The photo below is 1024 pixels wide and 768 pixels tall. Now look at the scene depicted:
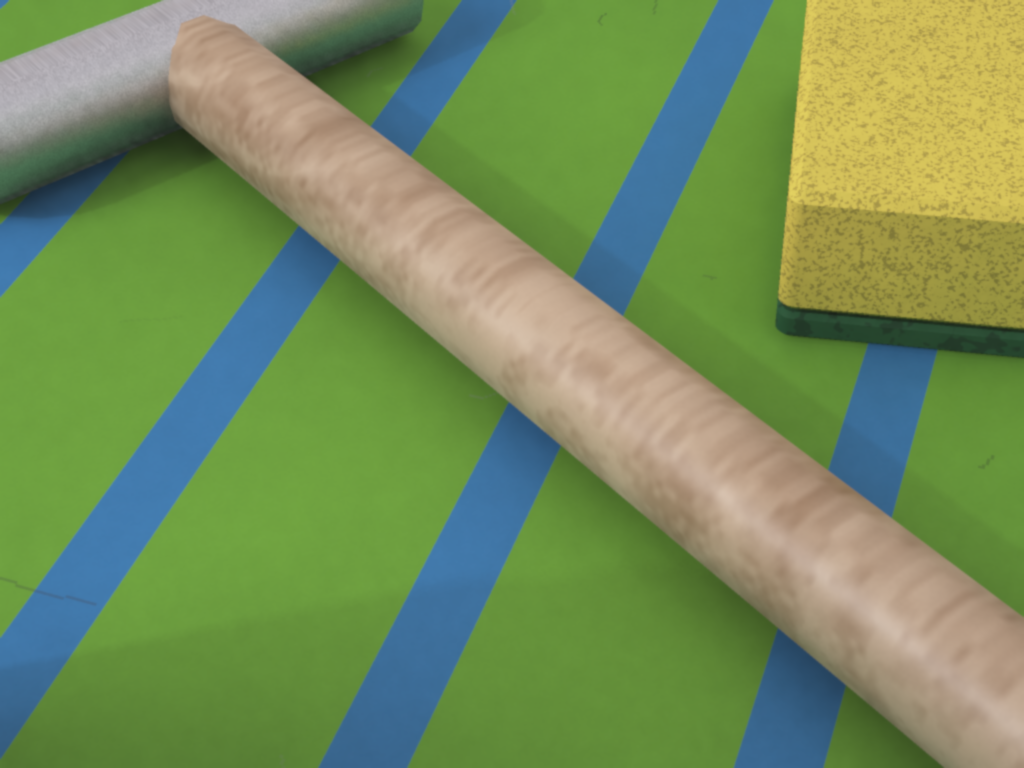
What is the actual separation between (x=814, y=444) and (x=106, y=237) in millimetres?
152

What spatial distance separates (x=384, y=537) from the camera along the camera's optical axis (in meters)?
0.310

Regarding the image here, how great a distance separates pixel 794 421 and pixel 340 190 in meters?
0.097

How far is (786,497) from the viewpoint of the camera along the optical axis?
11.05 inches

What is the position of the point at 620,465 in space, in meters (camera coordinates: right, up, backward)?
(0.018, -0.014, -0.300)

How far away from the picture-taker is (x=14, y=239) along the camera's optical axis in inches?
14.74

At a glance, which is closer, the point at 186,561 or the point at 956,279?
the point at 186,561

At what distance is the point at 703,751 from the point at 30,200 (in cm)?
19.5

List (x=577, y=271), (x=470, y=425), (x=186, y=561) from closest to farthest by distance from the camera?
(x=186, y=561) → (x=470, y=425) → (x=577, y=271)

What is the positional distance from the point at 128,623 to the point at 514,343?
8.1cm

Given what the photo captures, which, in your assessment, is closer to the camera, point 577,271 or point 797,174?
point 797,174

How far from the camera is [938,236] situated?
0.325 metres

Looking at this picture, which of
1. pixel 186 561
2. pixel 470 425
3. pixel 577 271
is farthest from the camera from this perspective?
pixel 577 271

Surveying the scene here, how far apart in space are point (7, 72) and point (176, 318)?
6.7 cm

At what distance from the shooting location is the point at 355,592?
0.301 m

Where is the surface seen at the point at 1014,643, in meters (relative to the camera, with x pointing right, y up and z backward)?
(0.072, -0.037, -0.258)

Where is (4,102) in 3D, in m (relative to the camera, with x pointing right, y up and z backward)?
(-0.103, 0.057, -0.368)

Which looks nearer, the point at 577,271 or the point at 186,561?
the point at 186,561

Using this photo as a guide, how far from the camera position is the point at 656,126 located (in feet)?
1.317

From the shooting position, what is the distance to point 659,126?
1.316 ft

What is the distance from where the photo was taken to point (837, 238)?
0.329 m

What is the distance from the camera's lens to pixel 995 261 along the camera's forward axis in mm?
327

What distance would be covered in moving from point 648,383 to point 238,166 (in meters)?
0.116
